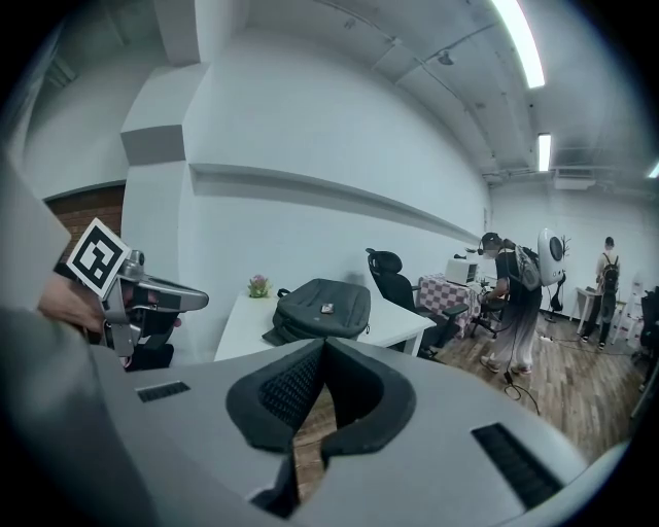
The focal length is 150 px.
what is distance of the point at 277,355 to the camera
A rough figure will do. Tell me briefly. It's roughly 8 cm from the lens.
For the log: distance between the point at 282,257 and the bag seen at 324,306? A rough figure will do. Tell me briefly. Just about 58 cm.
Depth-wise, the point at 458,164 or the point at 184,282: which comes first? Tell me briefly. the point at 184,282
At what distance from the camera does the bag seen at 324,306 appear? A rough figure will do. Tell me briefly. Estimated at 60 cm.
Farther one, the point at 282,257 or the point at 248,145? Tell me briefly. Farther: the point at 282,257
